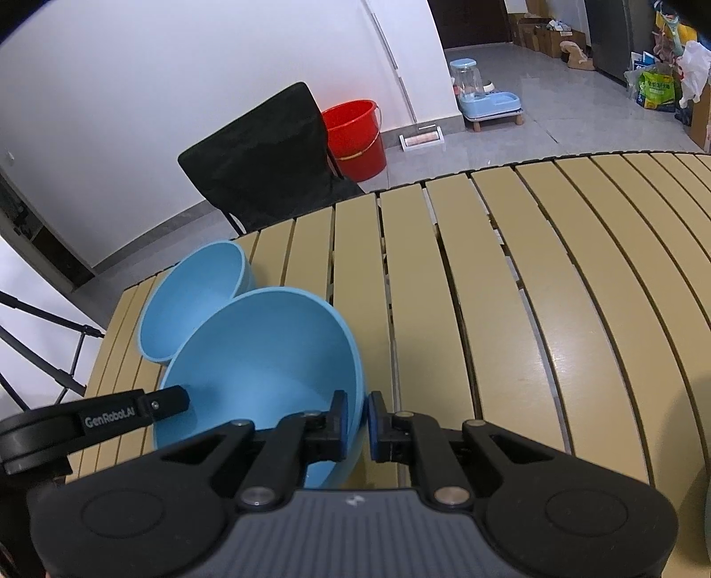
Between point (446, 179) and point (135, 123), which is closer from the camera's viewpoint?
point (446, 179)

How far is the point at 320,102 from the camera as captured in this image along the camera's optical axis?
1.280 m

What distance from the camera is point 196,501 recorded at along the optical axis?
0.050 meters

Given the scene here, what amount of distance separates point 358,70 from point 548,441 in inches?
59.73

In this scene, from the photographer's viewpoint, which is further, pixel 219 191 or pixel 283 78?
pixel 283 78

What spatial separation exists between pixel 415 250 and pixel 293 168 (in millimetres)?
589

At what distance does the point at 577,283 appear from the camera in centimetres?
23.8

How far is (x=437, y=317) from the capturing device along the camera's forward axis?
27.2 cm

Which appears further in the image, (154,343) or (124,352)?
(124,352)

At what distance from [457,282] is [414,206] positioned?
0.418ft

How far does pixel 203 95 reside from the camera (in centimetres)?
118.9

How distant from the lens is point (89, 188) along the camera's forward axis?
5.022ft

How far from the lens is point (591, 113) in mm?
1180

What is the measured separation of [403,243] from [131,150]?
1932 millimetres

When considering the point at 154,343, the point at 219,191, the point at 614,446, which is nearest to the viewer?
the point at 614,446

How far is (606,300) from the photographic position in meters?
0.219

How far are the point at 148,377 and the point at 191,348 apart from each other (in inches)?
10.28

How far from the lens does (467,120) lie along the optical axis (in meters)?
1.345

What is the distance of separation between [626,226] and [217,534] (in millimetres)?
384

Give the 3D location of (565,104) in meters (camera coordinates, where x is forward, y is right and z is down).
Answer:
(1.281, 1.162, -1.209)

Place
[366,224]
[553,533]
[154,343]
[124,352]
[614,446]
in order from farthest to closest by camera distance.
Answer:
[124,352], [366,224], [154,343], [614,446], [553,533]

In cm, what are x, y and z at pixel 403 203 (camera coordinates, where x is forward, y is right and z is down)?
(37.2, 5.3, -13.7)

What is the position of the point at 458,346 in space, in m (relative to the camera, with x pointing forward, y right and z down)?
(0.251, 0.078, 0.021)
